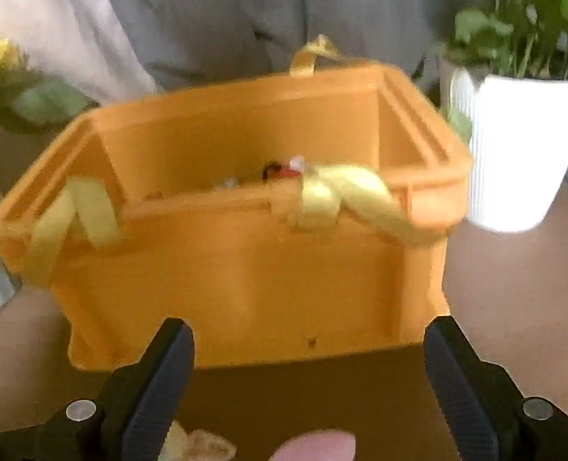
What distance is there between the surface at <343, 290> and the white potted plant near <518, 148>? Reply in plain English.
distance from the surface at <343, 290> to the white potted plant near <518, 148> is roughly 18 centimeters
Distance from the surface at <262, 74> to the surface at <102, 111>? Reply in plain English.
The distance from the surface at <102, 111> to the surface at <262, 74> is 17 centimeters.
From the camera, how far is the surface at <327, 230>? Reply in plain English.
The camera sees the surface at <327, 230> at a depth of 21 centimeters.
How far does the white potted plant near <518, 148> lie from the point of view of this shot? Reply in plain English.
Relative to the camera, the white potted plant near <518, 148> sits at a depth of 30 centimeters.
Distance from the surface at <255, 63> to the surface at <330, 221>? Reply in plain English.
Measured point to point, the surface at <330, 221> and the surface at <255, 63> are 28 centimeters apart.
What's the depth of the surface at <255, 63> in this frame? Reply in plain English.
The surface at <255, 63> lies at roughly 42 centimeters from the camera.
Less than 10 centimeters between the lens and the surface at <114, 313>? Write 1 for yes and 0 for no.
0
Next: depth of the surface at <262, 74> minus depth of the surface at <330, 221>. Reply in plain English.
Subtracting the depth of the surface at <330, 221> from that of the surface at <262, 74> gives 23 centimeters.
